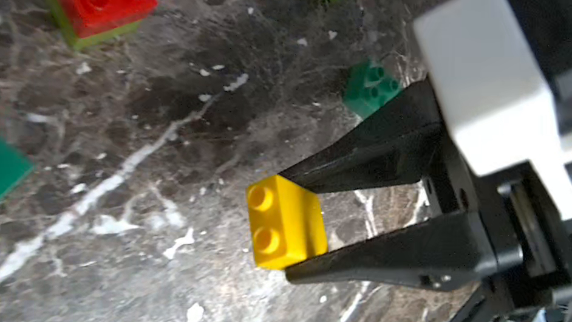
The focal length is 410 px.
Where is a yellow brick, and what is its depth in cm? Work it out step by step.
Pixel: (286, 220)
Edge pixels: (276, 176), (293, 263)
Size in the image = sqrt((293 - 276)^2 + (263 - 176)^2) = 89 px
Actual size: about 3.2 cm
Depth = focal length * actual size / size in the image = 410 * 3.2 / 89 = 14.7 cm
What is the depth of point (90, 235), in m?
0.195
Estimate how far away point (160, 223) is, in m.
0.215
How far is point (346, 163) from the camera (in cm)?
17.2
